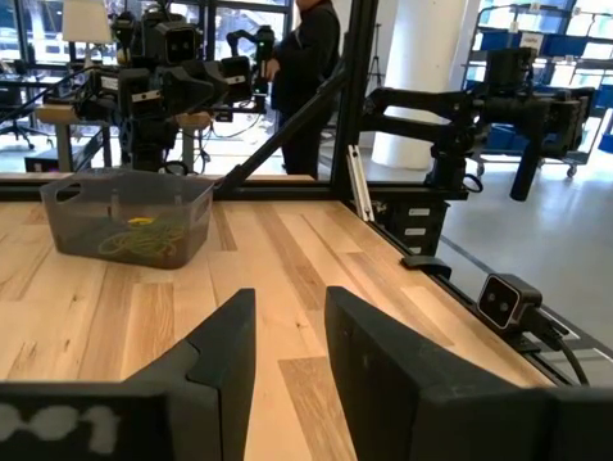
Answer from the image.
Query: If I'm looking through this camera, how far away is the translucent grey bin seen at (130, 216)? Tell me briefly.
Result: Estimated at 518 mm.
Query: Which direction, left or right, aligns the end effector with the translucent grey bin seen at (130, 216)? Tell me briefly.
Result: From what I can see, left.
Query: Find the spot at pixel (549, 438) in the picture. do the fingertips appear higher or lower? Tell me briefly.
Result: The fingertips are higher in the picture.
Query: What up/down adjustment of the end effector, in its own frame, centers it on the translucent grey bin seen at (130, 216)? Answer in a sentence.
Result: It's 100 mm down.
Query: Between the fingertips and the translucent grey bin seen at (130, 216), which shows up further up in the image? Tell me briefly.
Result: The translucent grey bin seen at (130, 216) is further up in the image.
